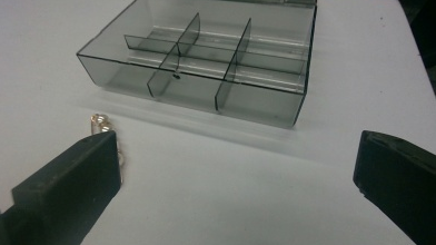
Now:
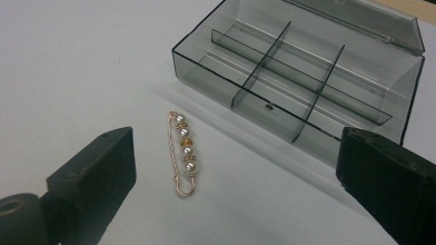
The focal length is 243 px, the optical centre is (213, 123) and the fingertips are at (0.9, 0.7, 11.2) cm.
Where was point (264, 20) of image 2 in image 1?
[178, 22]
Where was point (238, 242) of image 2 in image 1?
[176, 219]
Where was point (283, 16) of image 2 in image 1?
[190, 11]
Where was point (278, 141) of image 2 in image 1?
[206, 116]
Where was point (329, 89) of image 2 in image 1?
[247, 57]
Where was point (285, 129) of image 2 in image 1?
[210, 102]
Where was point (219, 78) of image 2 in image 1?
[131, 66]
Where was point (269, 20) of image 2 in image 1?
[182, 20]
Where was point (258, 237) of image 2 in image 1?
[198, 209]
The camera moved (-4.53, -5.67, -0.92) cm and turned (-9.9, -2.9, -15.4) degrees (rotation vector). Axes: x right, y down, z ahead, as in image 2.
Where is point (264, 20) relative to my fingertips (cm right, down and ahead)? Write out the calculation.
Same point in image 1: (178, 22)
Lens distortion: small
With the camera's turn undone = (178, 22) rotated by (9.9, 2.9, 15.4) degrees = (224, -35)
Disparity in y = -35 - 20 = -55 px
Pixels from centre = -35 - 123 = -158 px
Depth = (focal length × move down - pixels from centre × move ahead) / disparity = (243 × (-5.67) - (-158) × (-0.92)) / (-55) = (-1377.81 - 145.36) / (-55) = -1523.17 / (-55) = 27.7 cm
Right of the camera = (x - centre x) × depth / focal length = (264 - 213) × 27.7 / 243 = 5.8 cm
Down from the camera = (y - centre y) × depth / focal length = (20 - 123) × 27.7 / 243 = -11.7 cm
Offset = (right, down, depth) - fingertips = (5.8, -11.7, 27.7) - (0.9, 0.7, 11.2) = (4.9, -12.4, 16.5) cm
Between the fingers? no
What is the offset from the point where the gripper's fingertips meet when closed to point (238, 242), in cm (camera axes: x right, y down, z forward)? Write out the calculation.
Same point in image 1: (176, 219)
Lens distortion: small
With the camera's turn undone = (176, 219) rotated by (9.9, 2.9, 15.4) degrees = (172, 162)
Disparity in y = 162 - 242 = -80 px
Pixels from centre = 162 - 123 = 39 px
Depth = (focal length × move down - pixels from centre × move ahead) / disparity = (243 × (-5.67) - 39 × (-0.92)) / (-80) = (-1377.81 - (-35.88)) / (-80) = -1341.93 / (-80) = 16.8 cm
Right of the camera = (x - centre x) × depth / focal length = (238 - 213) × 16.8 / 243 = 1.7 cm
Down from the camera = (y - centre y) × depth / focal length = (242 - 123) × 16.8 / 243 = 8.2 cm
Offset = (right, down, depth) - fingertips = (1.7, 8.2, 16.8) - (0.9, 0.7, 11.2) = (0.8, 7.5, 5.6) cm
Between the fingers? no
